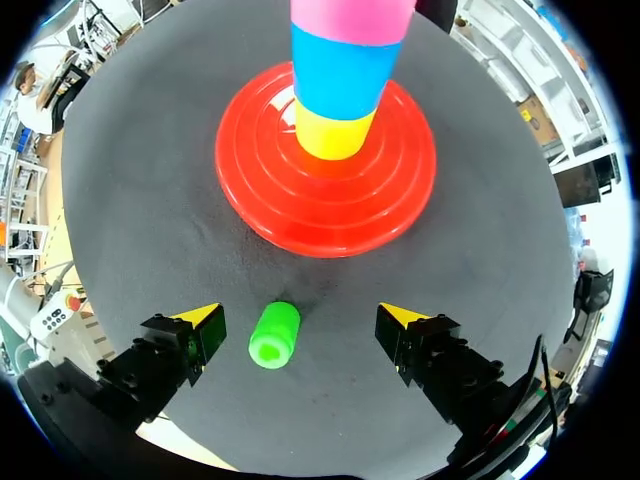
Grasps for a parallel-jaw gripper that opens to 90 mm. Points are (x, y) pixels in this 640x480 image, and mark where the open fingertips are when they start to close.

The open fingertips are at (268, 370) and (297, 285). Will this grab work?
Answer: Yes

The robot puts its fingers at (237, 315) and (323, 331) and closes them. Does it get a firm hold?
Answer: Yes

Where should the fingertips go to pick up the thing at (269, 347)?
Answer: [[245, 315], [312, 340]]

